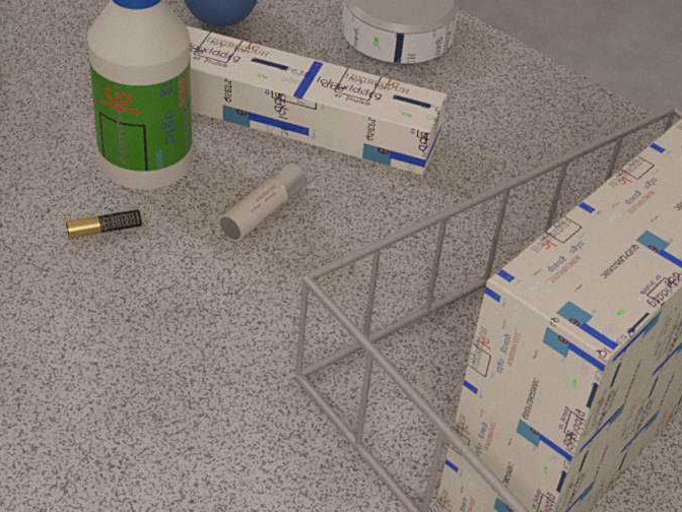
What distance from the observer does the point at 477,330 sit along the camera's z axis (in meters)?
0.50

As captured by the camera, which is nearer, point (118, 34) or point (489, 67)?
point (118, 34)

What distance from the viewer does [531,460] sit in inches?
20.49

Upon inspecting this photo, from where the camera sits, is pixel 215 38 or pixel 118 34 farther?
pixel 215 38

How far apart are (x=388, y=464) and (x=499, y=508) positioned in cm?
7.5

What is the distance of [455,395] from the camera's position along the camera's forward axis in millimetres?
646

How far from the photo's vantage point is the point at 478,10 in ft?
7.26

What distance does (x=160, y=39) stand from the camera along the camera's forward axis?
0.68 metres

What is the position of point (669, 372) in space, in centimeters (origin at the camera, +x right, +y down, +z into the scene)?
(15.9, 5.6, 56.6)

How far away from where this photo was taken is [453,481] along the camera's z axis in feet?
1.88

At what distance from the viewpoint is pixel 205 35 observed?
806mm

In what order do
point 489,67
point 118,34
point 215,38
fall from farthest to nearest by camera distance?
1. point 489,67
2. point 215,38
3. point 118,34

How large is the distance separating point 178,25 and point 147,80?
38mm

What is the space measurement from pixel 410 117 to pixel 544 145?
0.11 metres

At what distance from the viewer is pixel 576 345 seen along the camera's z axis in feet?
1.52

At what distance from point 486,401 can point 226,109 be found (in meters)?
0.35

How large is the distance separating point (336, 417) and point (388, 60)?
0.33m

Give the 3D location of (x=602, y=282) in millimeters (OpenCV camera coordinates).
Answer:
(108, 11, 482)

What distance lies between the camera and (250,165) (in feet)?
2.53

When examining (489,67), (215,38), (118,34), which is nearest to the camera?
(118,34)

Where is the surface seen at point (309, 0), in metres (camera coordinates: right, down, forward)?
(-0.025, -0.198, 0.914)

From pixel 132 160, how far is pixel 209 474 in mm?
224
